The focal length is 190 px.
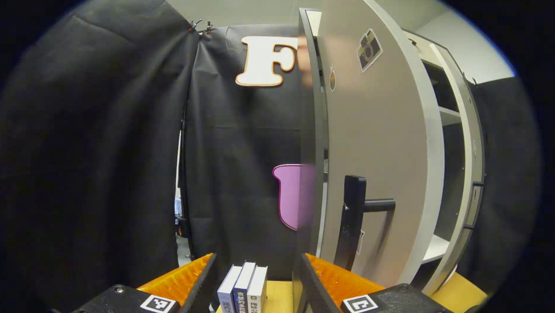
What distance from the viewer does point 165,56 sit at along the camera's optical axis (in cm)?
49.7

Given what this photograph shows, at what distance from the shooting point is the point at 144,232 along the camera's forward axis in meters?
0.444

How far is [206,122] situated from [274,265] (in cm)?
71.0

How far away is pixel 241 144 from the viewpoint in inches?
26.59

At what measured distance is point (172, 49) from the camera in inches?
20.55

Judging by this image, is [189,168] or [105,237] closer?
[105,237]

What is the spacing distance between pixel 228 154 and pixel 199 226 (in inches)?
12.96

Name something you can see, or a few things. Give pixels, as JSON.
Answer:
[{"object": "black handle", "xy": [352, 221]}]

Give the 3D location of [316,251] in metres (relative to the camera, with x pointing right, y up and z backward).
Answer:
(0.074, -0.191, -0.294)

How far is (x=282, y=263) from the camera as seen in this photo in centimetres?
66.7

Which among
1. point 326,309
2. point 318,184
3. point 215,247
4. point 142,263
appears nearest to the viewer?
point 326,309

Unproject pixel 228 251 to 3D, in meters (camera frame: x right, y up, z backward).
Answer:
(-0.193, -0.433, -0.652)

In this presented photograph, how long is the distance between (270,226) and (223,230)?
0.610ft

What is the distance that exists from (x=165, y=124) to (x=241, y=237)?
555 millimetres

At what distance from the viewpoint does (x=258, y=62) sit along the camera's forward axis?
655 mm

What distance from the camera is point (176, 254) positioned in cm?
53.2

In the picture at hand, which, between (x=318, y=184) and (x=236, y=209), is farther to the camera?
(x=236, y=209)

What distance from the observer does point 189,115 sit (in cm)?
63.4
